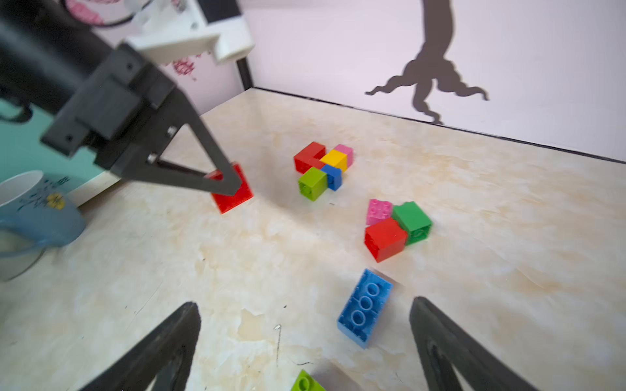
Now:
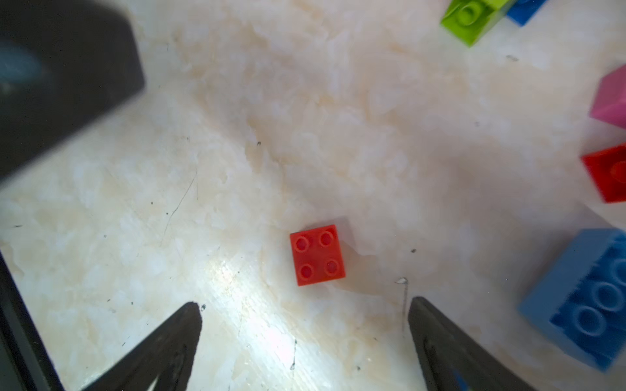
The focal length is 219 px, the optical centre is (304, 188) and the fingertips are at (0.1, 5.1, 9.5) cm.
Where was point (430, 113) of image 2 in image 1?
[295, 232]
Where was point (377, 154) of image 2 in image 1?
[268, 256]
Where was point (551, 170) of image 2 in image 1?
[352, 251]
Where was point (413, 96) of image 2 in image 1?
[287, 225]
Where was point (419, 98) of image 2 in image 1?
[290, 226]
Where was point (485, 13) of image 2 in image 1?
[310, 188]
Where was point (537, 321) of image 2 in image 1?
[339, 326]
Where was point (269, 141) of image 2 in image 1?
[210, 257]
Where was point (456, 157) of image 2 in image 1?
[307, 251]
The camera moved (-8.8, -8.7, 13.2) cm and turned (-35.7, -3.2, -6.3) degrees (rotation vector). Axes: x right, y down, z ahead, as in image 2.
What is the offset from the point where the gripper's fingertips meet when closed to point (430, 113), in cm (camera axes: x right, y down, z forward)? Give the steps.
In image 1: (295, 232)
Lens distortion: small
With the camera's turn undone = (295, 232) rotated by (35.7, 3.2, 6.3) degrees = (310, 89)
Shift in x = 310 - 430 = -120 px
Pixels from centre = 310 - 304 = 6 px
Depth = (focal length × move right - pixels from centre × move ahead) / shift = (219 × (-8.8) - 6 × 13.2) / (-120) = (-1927.2 - 79.2) / (-120) = -2006.4 / (-120) = 16.7 cm
Right of the camera ≈ 9.6 cm
Down from the camera ≈ -5.3 cm
Offset = (right, down, depth) - fingertips = (9.6, -5.3, 16.7) - (0.1, 5.1, 9.5) = (9.5, -10.4, 7.2) cm
If I closed now, would that point be between the fingertips? no
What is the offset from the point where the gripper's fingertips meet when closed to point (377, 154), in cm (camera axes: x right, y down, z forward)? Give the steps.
In image 1: (268, 256)
Lens distortion: small
With the camera's turn undone = (268, 256) rotated by (35.7, 3.2, 6.3) degrees = (281, 111)
Shift in x = 281 - 377 = -96 px
Pixels from centre = 281 - 304 = -23 px
Depth = (focal length × move right - pixels from centre × move ahead) / shift = (219 × (-8.8) - (-23) × 13.2) / (-96) = (-1927.2 - (-303.6)) / (-96) = -1623.6 / (-96) = 16.9 cm
Right of the camera ≈ 5.6 cm
Down from the camera ≈ -2.4 cm
Offset = (right, down, depth) - fingertips = (5.6, -2.4, 16.9) - (0.1, 5.1, 9.5) = (5.5, -7.5, 7.4) cm
If I closed now, would that point be between the fingertips? no
